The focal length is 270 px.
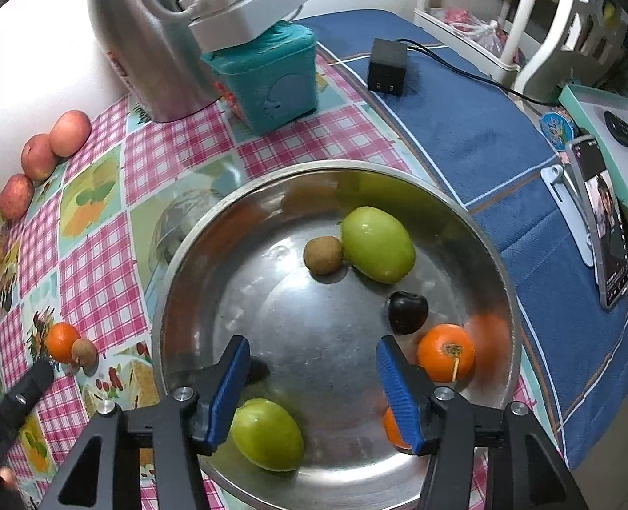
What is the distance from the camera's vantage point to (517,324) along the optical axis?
13.0 cm

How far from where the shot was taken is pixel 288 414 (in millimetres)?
140

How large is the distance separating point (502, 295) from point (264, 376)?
16.3 cm

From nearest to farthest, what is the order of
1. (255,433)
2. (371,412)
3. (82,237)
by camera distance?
1. (255,433)
2. (371,412)
3. (82,237)

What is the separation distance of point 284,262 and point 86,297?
20.1cm

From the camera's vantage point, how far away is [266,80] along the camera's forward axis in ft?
0.56

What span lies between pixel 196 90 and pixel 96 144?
18.0 cm

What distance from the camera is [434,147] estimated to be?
213mm

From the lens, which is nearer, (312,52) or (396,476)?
(396,476)

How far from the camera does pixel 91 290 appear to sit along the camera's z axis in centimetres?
19.4

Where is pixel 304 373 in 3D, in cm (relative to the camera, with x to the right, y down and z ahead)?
(-0.6, 7.6, 16.4)

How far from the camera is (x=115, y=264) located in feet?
0.66

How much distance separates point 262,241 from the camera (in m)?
0.19

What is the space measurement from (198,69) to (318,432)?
0.34m

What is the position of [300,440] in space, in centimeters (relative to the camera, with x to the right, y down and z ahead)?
(-0.8, 10.7, 13.1)

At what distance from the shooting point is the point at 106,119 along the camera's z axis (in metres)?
0.28

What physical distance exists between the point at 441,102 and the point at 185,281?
29.1 cm

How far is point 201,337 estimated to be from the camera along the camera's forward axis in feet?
0.55

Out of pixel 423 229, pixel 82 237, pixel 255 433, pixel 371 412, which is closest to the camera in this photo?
pixel 255 433

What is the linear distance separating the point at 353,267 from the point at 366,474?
0.14 m

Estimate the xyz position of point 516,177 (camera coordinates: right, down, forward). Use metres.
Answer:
(0.193, -0.077, 0.200)

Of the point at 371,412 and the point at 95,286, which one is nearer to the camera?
the point at 371,412

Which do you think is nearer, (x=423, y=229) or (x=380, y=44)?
(x=423, y=229)
